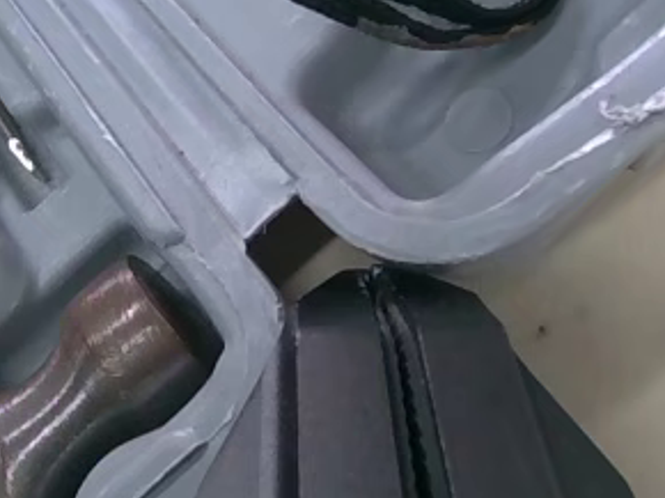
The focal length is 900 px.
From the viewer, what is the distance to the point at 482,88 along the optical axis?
0.103 m

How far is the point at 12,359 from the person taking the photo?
0.351ft

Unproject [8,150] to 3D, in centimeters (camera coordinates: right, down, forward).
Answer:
(-4.1, -1.3, 11.1)

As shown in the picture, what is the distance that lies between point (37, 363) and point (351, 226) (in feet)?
0.145

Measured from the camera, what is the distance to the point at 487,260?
88mm

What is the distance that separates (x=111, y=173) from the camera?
9.9 cm

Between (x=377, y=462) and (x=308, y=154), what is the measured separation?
3.9 centimetres

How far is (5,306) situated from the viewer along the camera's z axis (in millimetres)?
106

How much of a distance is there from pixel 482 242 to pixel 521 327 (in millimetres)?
16

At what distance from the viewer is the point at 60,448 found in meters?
0.093

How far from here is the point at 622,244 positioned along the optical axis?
95mm

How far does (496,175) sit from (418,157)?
0.053 feet

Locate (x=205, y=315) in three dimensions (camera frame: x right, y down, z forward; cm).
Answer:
(-1.4, 0.7, 9.6)

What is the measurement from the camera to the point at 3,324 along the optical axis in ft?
0.347

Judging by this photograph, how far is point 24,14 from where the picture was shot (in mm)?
109

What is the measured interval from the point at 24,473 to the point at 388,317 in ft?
0.139

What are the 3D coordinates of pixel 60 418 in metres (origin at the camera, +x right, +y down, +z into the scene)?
(-0.029, 0.018, 0.094)
